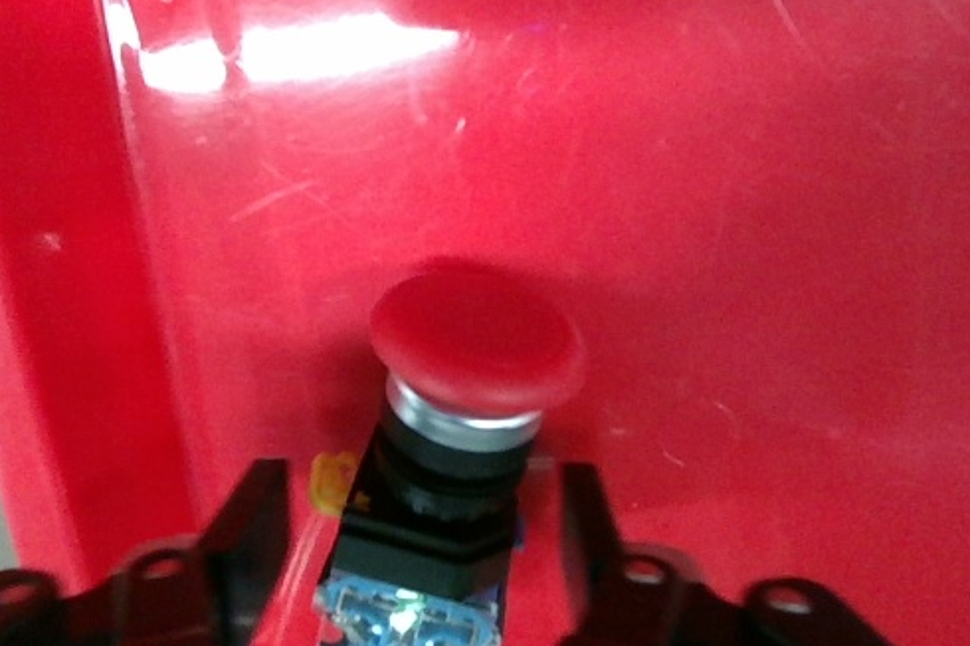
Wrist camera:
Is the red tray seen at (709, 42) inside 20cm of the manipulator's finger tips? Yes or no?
Yes.

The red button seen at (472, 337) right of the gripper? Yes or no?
Yes.

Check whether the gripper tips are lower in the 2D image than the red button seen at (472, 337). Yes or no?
Yes.

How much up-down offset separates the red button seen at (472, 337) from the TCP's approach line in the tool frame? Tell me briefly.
Should be 4.8cm up.

